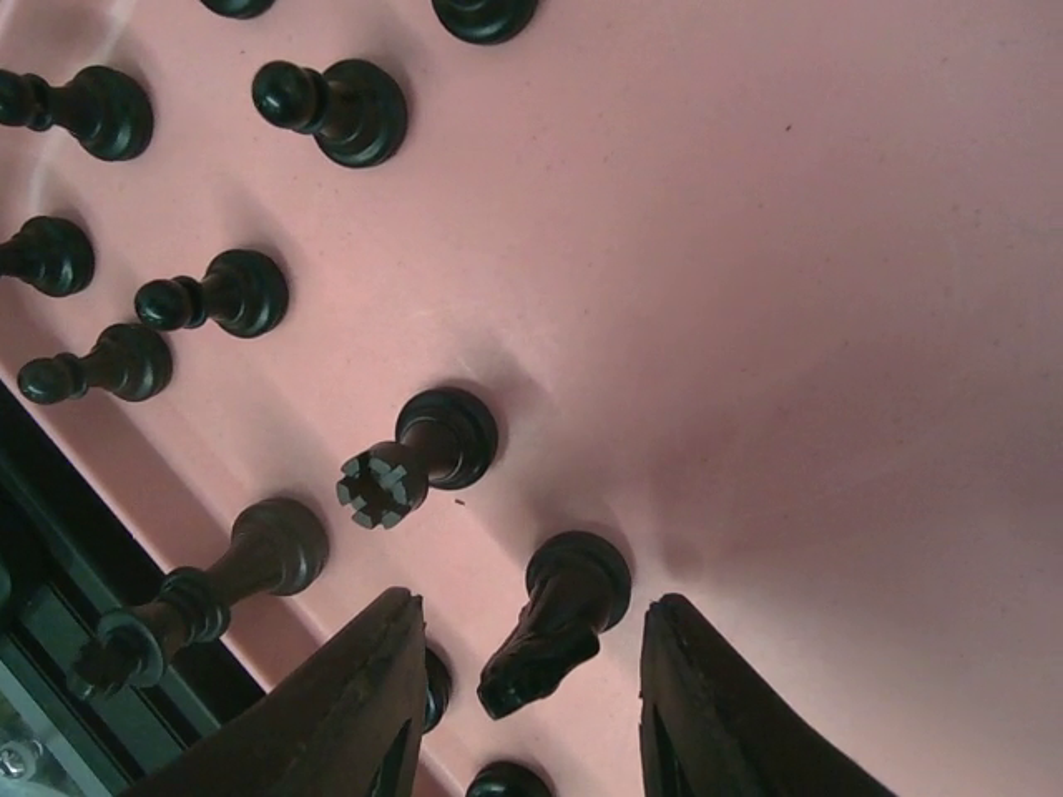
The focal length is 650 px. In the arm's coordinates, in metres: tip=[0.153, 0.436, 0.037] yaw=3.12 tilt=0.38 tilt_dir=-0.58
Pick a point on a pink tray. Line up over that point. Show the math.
Pink tray: at (736, 248)
Where the gripper would land: (539, 628)
Error right in the image: about 0.022 m
Error up in the image: about 0.053 m
Image right, in the arm's axes = (cos(yaw), sin(yaw)) = (cos(3.12), sin(3.12)) = (-1.000, 0.022)
Image up, in the arm's axes = (-sin(yaw), cos(yaw)) = (-0.022, -1.000)
Move = error right * image right + error up * image up = 0.022 * (-1.000, 0.022) + 0.053 * (-0.022, -1.000) = (-0.023, -0.053) m
Target = tip + move = (0.153, 0.436) + (-0.023, -0.053) = (0.130, 0.383) m
Length of the move = sqrt((-0.023)^2 + (-0.053)^2) = 0.058 m
Already lined up (within 0.02 m)? 0.058 >= 0.02, so no
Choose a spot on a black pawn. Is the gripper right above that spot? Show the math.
Black pawn: at (349, 107)
Where the gripper would land: (539, 628)
Error right in the image: about -0.033 m
Error up in the image: about 0.073 m
Image right, in the arm's axes = (cos(yaw), sin(yaw)) = (cos(3.12), sin(3.12)) = (-1.000, 0.022)
Image up, in the arm's axes = (-sin(yaw), cos(yaw)) = (-0.022, -1.000)
Move = error right * image right + error up * image up = -0.033 * (-1.000, 0.022) + 0.073 * (-0.022, -1.000) = (0.031, -0.074) m
Target = tip + move = (0.153, 0.436) + (0.031, -0.074) = (0.184, 0.362) m
Length of the move = sqrt(0.031^2 + (-0.074)^2) = 0.080 m
Lined up (within 0.02 m)? 0.080 >= 0.02, so no
